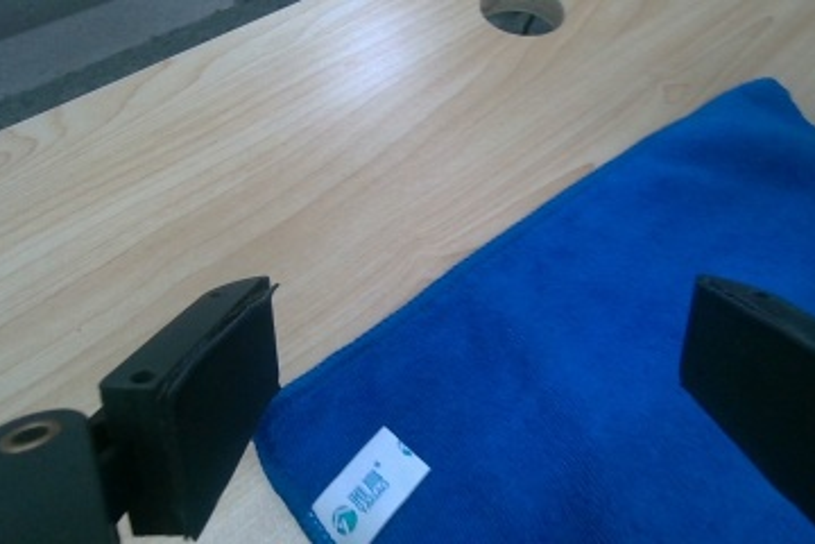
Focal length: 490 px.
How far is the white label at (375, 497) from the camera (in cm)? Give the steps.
Real size: about 2.0 cm
Endpoints: (345, 469), (393, 513)
Size in the image = sqrt((393 - 345)^2 + (513 - 469)^2) = 65 px
Distance from the camera = focal length * real size / size in the image = 490 * 2.0 / 65 = 15.1 cm
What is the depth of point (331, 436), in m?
0.16
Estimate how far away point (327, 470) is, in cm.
15.7
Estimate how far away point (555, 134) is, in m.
0.24
